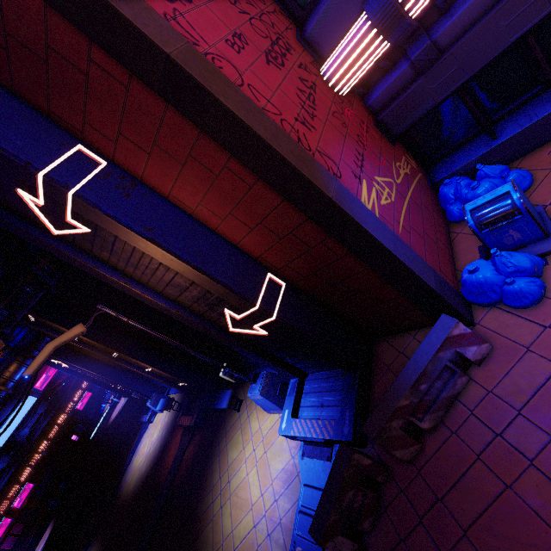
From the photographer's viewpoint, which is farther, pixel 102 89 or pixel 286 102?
pixel 286 102

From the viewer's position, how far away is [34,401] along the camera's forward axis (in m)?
28.8

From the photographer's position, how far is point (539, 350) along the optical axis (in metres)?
4.20

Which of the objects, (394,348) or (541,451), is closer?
(541,451)

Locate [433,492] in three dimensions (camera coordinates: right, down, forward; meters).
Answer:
(2.46, 3.38, 4.29)

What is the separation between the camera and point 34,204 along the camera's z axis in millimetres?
4520

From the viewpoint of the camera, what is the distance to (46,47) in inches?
136

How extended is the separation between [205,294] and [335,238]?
300 centimetres

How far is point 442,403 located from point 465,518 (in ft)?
4.88

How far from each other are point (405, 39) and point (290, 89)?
2874 mm

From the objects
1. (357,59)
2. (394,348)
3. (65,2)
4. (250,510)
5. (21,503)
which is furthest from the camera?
(21,503)

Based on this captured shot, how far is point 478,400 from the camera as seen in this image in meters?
4.48

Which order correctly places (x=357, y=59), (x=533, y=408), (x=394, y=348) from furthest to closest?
(x=394, y=348), (x=357, y=59), (x=533, y=408)

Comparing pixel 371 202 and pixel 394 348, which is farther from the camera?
pixel 394 348

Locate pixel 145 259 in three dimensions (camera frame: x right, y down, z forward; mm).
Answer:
(-2554, -312, 5395)

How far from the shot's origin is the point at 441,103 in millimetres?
6410

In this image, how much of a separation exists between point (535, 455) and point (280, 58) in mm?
7199

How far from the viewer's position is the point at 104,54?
3330 mm

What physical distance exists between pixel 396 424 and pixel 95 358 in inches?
750

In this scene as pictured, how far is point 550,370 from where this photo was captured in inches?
156

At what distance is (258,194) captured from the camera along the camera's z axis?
4348 millimetres

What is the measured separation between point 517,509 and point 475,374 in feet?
5.89

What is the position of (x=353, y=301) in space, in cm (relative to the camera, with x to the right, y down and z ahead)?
(167, 56, 591)
